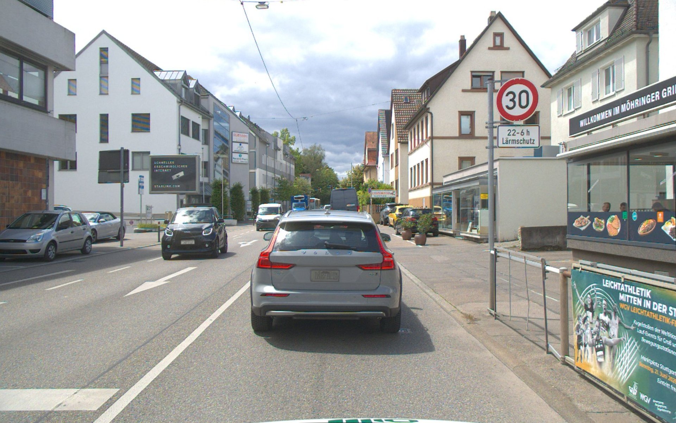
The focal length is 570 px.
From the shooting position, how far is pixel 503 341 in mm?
6615

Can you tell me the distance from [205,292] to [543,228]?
41.8 ft

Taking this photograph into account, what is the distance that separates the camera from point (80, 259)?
59.8 ft

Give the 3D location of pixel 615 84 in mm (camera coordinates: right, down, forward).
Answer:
(11737, -5068, 24501)

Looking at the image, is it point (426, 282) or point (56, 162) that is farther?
point (56, 162)

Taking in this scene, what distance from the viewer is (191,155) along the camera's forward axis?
53853mm

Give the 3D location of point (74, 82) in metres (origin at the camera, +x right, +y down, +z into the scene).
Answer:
(-24.12, -10.71, 50.90)

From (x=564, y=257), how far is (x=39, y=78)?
20.9 meters

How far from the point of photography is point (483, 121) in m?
37.3

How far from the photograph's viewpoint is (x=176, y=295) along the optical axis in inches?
391

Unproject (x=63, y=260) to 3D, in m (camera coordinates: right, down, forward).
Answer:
(-8.79, 1.56, 17.82)

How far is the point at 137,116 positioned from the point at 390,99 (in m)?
24.8

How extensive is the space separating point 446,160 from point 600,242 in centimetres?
2374

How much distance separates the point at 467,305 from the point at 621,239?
5.84m

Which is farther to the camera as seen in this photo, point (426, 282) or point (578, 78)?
point (578, 78)

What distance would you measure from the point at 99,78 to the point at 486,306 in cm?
4978

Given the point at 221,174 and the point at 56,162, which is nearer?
the point at 56,162

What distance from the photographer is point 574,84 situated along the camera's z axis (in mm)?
29104

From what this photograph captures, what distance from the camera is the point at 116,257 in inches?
746

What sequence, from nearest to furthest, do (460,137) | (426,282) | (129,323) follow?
(129,323)
(426,282)
(460,137)

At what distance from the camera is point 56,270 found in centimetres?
1488

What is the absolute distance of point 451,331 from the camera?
23.9ft

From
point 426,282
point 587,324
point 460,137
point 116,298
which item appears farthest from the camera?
point 460,137
